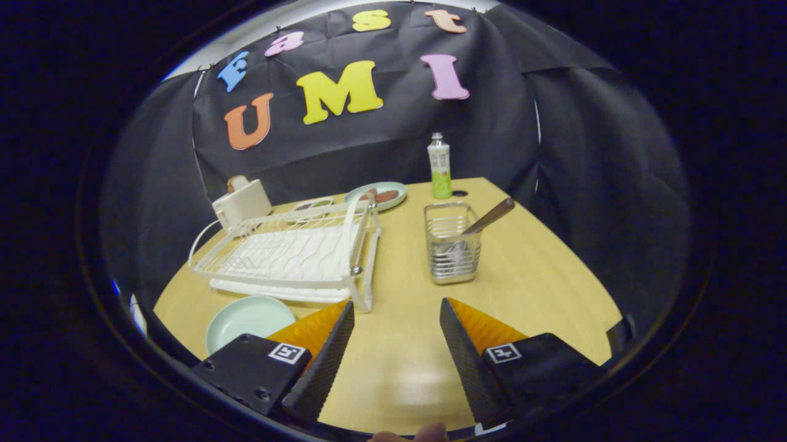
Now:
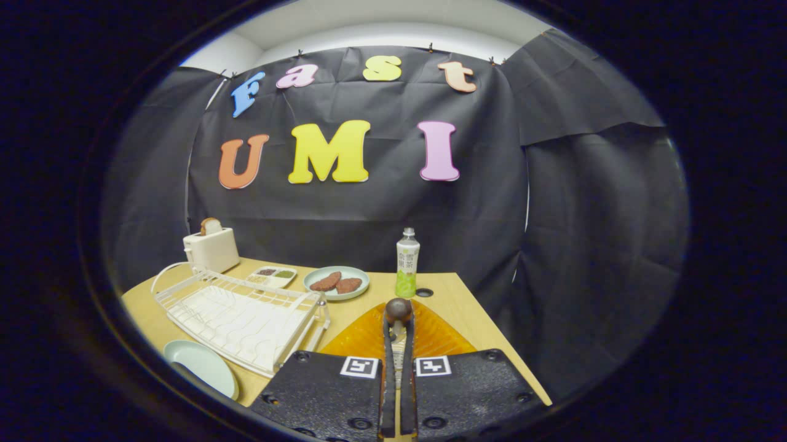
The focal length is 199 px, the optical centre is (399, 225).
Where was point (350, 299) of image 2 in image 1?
[393, 208]
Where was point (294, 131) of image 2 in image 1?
[298, 82]
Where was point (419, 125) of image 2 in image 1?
[422, 58]
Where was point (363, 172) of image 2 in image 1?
[377, 100]
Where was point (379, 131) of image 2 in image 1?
[383, 66]
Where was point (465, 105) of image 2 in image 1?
[460, 43]
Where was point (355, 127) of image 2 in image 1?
[359, 66]
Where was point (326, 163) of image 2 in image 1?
[338, 100]
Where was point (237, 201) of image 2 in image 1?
[255, 157]
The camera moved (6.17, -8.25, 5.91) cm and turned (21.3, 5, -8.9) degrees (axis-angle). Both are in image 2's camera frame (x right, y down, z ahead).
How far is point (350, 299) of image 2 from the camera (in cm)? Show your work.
In image 1: (393, 208)
Lens distortion: too large to triangulate
Depth by eye ≈ 47.4 cm
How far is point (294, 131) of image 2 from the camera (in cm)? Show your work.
In image 1: (298, 82)
Lens distortion: too large to triangulate
Depth by eye ≈ 69.9 cm
